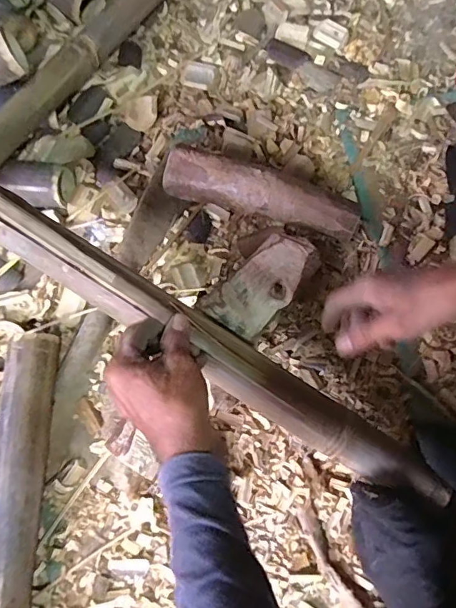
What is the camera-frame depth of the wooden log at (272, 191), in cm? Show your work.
Edge pixels: (164, 168), (360, 219)
Actual size across the line of sight ≈ 26.3 cm
Apparent size = √((360 − 164)² + (219 − 168)²) = 203 px
Focal length ≈ 470 px
Distance = focal length × actual size / apparent size = 470 × 26.3 / 203 = 60.9 cm
